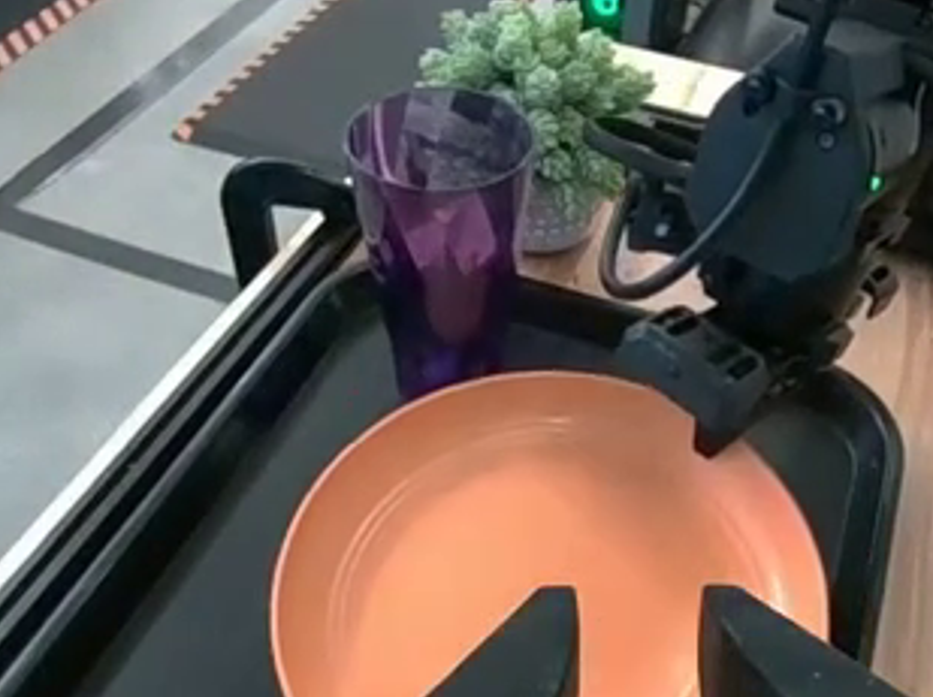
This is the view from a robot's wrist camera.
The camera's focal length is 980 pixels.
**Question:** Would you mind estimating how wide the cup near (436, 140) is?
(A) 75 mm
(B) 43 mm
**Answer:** A

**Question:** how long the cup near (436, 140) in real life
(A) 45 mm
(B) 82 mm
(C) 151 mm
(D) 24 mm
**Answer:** C

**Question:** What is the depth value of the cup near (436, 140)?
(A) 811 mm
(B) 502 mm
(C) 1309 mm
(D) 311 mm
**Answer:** B

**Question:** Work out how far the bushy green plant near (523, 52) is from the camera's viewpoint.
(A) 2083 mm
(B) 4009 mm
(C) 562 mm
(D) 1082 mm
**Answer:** C

